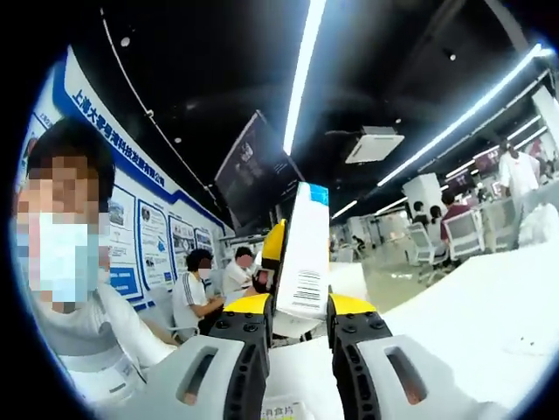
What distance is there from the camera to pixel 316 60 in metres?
1.530

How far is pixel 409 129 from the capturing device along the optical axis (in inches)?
112.83

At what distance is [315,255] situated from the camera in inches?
5.27

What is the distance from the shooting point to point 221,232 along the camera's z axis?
5056 millimetres

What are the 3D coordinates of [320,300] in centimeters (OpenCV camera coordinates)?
(1.4, 5.3, 10.4)

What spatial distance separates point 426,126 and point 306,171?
2784mm

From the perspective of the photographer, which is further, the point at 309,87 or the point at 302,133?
the point at 302,133

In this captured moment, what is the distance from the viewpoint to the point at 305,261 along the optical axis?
129mm

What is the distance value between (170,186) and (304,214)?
3099mm

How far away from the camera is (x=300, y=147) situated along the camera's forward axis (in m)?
3.123

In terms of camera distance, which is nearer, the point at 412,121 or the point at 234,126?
the point at 234,126

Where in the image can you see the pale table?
(489, 306)

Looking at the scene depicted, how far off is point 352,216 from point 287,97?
4.257 m

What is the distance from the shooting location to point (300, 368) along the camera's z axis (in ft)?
1.051

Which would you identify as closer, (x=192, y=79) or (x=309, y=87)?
(x=192, y=79)

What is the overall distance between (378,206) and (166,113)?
219.62 inches

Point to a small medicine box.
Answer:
[303,254]

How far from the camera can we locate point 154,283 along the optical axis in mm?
1539

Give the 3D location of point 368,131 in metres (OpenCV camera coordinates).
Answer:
(1.169, -1.354, 2.719)
